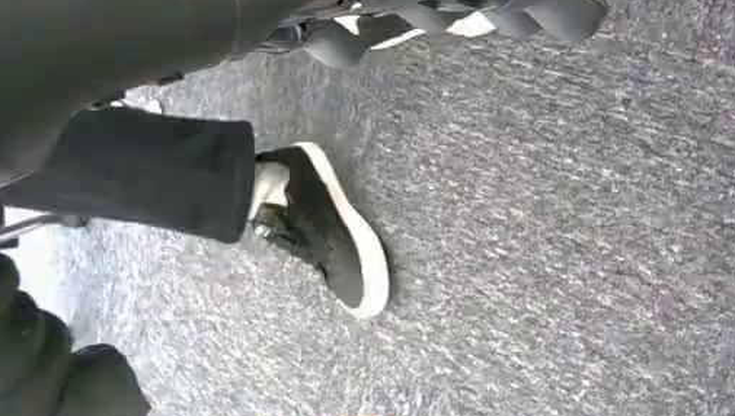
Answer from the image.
### What's the range from the camera to the surface at [293, 294]?
1) 99 cm
2) 58 cm
1

### Quick one: the surface at [459, 80] nearer the lens than the surface at [623, 186]?
1) No
2) Yes
1

### Verify: the surface at [90, 269] has smaller depth from the camera than the surface at [422, 368].
1) No
2) Yes
1

### In three-dimensional space, how far apart are the surface at [335, 374] and the surface at [623, 186]?
1) 53 cm
2) 24 cm
3) 114 cm
4) 247 cm
1

### What's the depth to the surface at [481, 92]?
1) 278 cm
2) 176 cm
3) 71 cm
4) 112 cm
3

### how far between the surface at [422, 368] and the surface at [293, 294]
1) 6 cm
2) 27 cm
3) 3 cm
4) 13 cm
2

